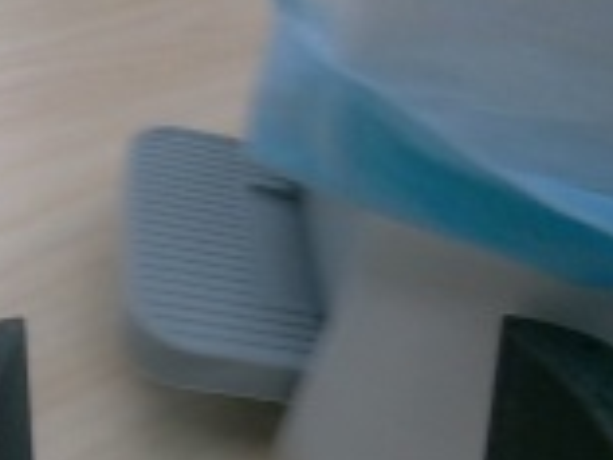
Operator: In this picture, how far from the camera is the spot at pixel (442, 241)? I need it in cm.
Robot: 11cm.
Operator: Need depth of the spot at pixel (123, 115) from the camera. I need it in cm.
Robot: 25cm.
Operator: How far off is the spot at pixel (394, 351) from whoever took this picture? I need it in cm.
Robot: 13cm.
